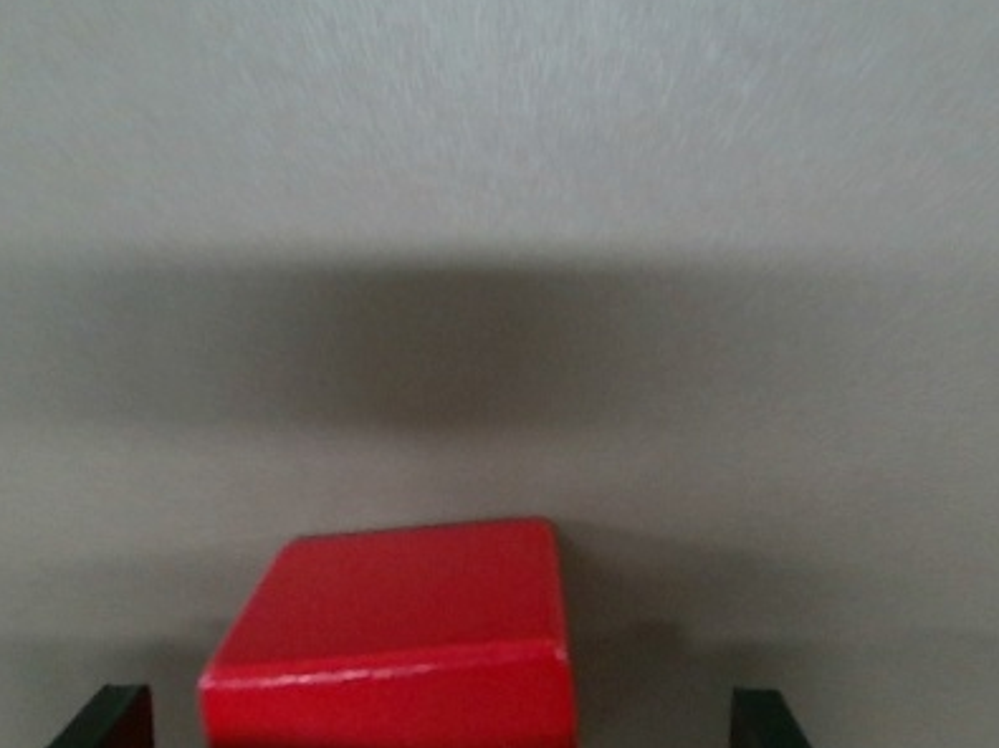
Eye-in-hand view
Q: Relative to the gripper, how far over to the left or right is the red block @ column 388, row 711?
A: Left by 0.5 cm.
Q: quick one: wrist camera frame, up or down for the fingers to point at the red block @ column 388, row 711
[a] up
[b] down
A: [a]
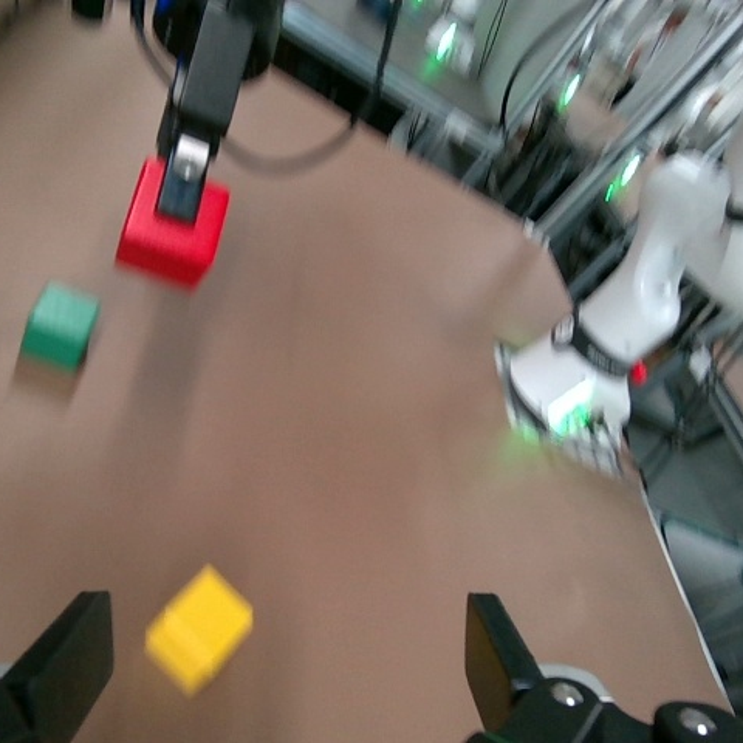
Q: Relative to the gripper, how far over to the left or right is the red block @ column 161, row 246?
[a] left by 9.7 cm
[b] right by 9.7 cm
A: [a]
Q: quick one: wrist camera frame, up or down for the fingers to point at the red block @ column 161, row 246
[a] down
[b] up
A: [b]
